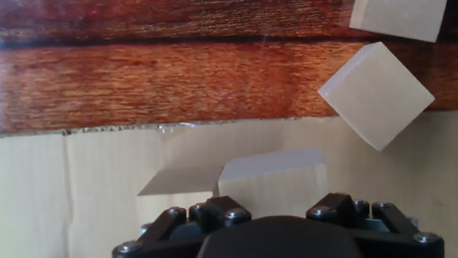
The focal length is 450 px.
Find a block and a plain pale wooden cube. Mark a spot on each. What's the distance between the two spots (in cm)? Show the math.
Block: at (373, 91), depth ≈ 34.1 cm
Plain pale wooden cube: at (180, 186), depth ≈ 35.7 cm
Offset across the image ≈ 16.8 cm
Depth offset = 35.7 - 34.1 = 1.6 cm
Total distance = √(offset across the image² + depth offset²) = √(16.8² + 1.6²) = 16.9 cm
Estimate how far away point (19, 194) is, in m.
0.40
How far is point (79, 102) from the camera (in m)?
0.40
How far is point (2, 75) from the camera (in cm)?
39.4
